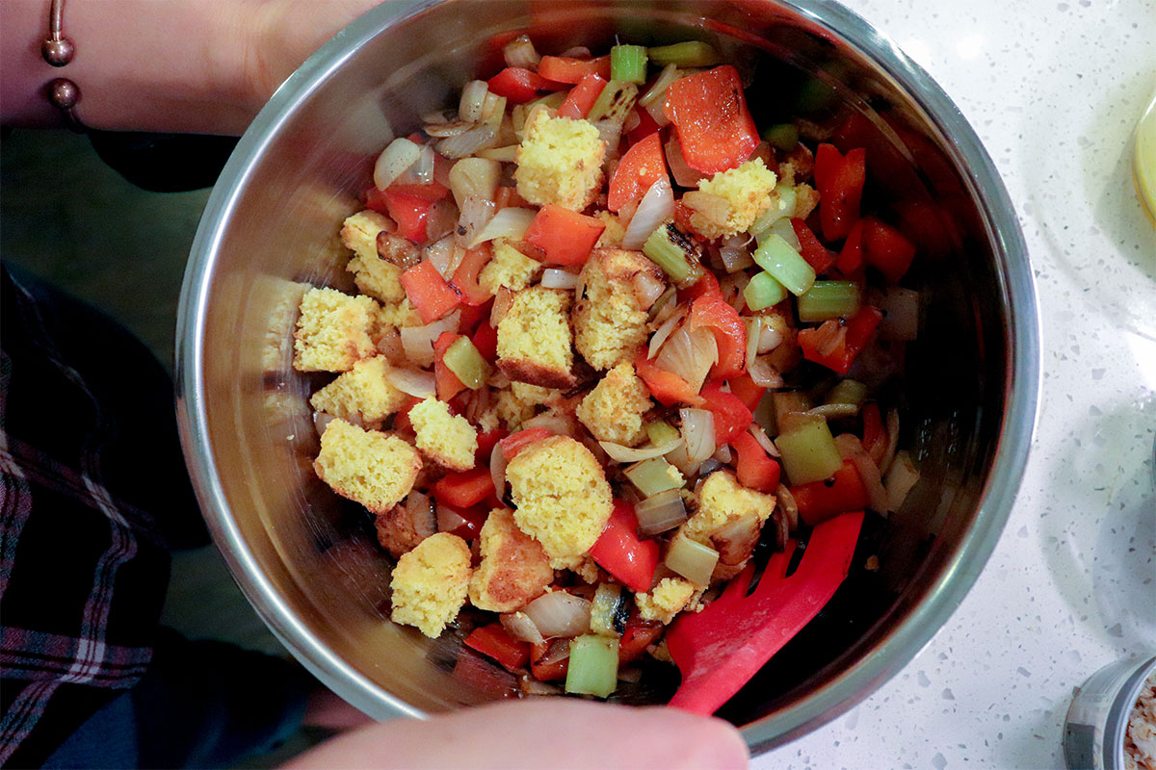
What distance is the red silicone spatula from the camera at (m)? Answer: about 0.306 m
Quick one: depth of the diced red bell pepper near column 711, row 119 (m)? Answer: about 0.322 m
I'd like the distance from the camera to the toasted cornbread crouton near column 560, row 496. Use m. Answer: about 0.306 m
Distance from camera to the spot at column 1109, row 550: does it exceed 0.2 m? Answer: yes
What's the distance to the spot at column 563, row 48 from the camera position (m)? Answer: about 0.332 m
